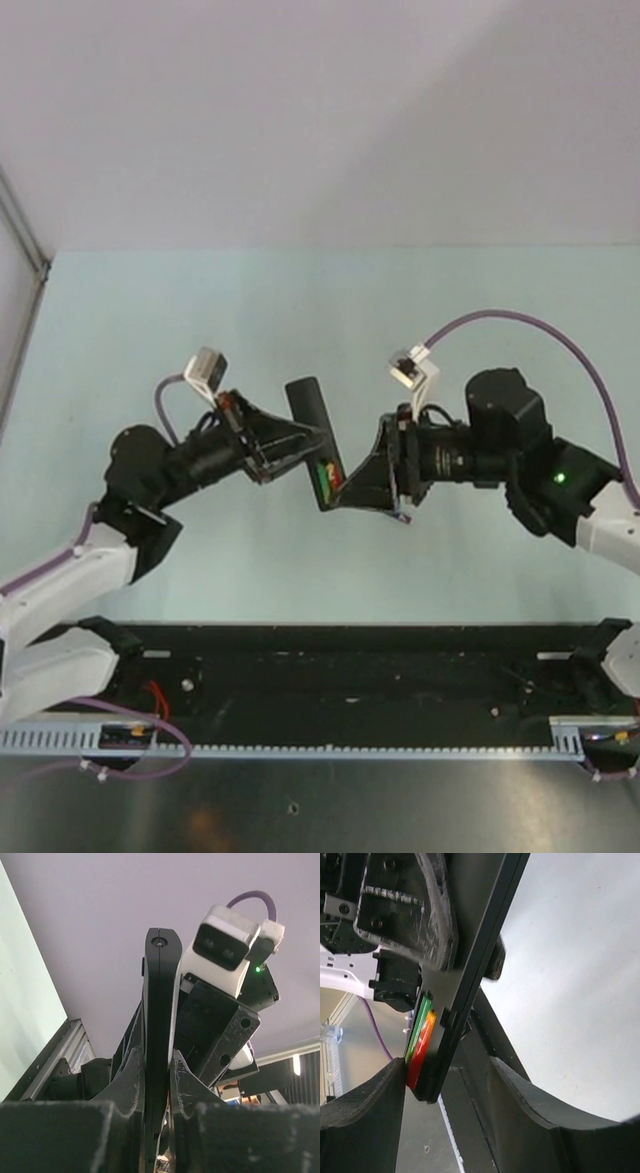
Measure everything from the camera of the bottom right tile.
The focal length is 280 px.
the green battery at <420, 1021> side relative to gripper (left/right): Left.
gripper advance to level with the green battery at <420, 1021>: 0.8 cm.
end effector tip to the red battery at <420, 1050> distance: 2.1 cm.
